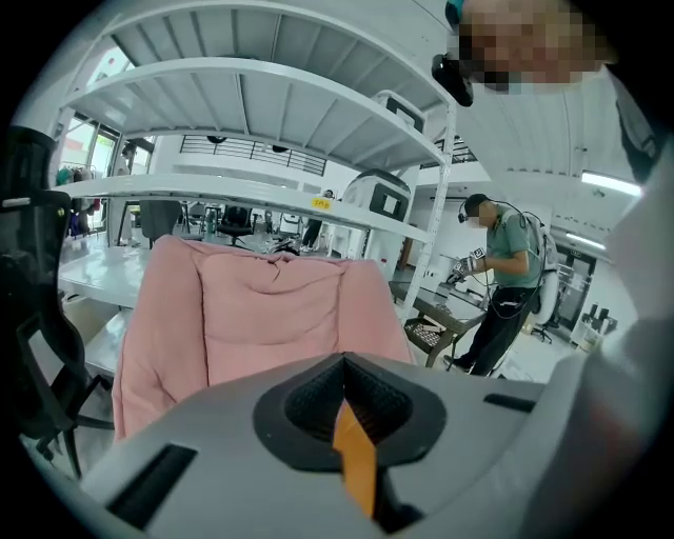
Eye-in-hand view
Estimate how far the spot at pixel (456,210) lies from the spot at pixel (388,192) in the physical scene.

about 421.4 cm

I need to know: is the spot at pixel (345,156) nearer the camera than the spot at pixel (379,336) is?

no

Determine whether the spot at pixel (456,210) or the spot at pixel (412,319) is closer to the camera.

the spot at pixel (412,319)

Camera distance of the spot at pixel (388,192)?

about 70.7 cm

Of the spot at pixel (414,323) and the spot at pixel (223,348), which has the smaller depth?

the spot at pixel (223,348)

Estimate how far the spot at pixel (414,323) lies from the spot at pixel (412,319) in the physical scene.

about 6.3 cm

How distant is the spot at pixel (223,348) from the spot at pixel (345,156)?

about 117.9 cm

